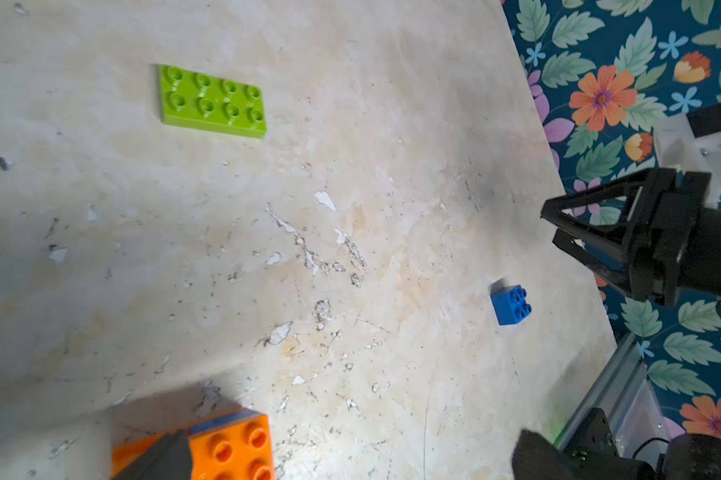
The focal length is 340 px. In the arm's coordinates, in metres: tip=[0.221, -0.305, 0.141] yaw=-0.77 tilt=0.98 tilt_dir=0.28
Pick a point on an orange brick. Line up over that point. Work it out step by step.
Orange brick: at (232, 474)
Spot straight below the gripper: (247, 422)
Offset right in the picture ≈ -0.005 m
Offset up in the picture ≈ -0.020 m
Picture right, in the arm's axes = (cos(yaw), sin(yaw)) = (cos(-0.77), sin(-0.77)) = (0.718, -0.696)
Picture up, in the arm's axes = (-sin(yaw), cos(yaw)) = (0.696, 0.718)
Move = offset right × picture right + offset up × picture up = -0.005 × (0.718, -0.696) + (-0.020) × (0.696, 0.718) = (-0.018, -0.011) m
Goal = tip + move = (0.221, -0.305) + (-0.018, -0.011) = (0.203, -0.316) m
Distance to move = √((-0.018)² + (-0.011)²) = 0.021 m
Lined up to begin with (within 0.02 m)? 0.021 ≥ 0.02, so no
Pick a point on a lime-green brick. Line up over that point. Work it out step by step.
Lime-green brick: at (205, 103)
Spot straight below the gripper: (247, 422)
Offset right in the picture ≈ -0.036 m
Offset up in the picture ≈ 0.171 m
Picture right, in the arm's axes = (cos(yaw), sin(yaw)) = (cos(-0.77), sin(-0.77)) = (0.718, -0.696)
Picture up, in the arm's axes = (-sin(yaw), cos(yaw)) = (0.696, 0.718)
Move = offset right × picture right + offset up × picture up = -0.036 × (0.718, -0.696) + 0.171 × (0.696, 0.718) = (0.093, 0.148) m
Goal = tip + move = (0.221, -0.305) + (0.093, 0.148) = (0.314, -0.157) m
Distance to move = √(0.093² + 0.148²) = 0.175 m
Lined up to begin with (within 0.02 m)? 0.175 ≥ 0.02, so no
